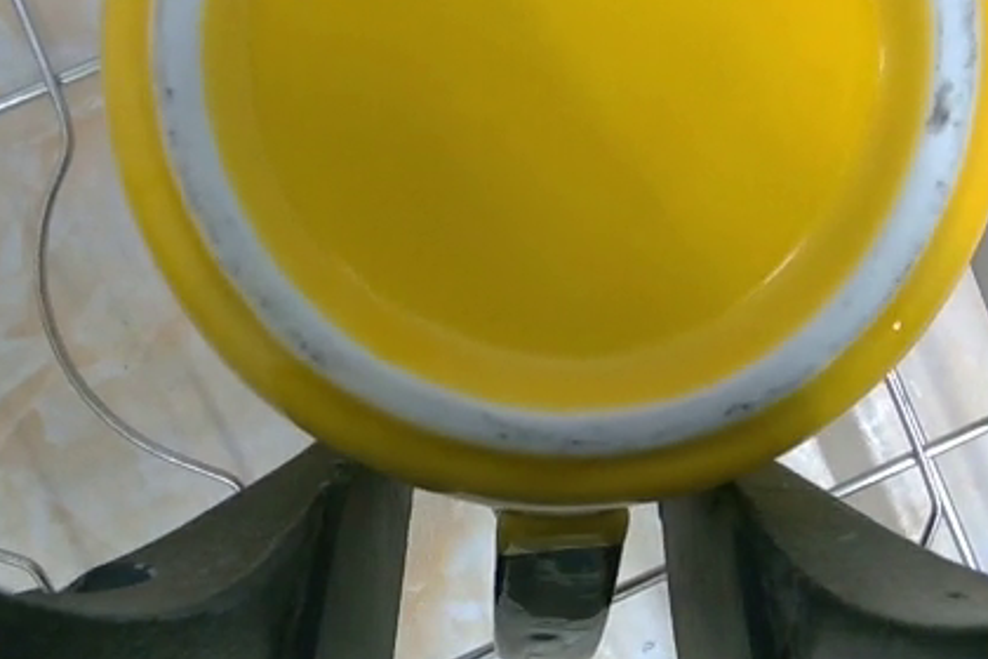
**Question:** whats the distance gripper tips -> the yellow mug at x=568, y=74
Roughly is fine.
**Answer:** Approximately 7cm.

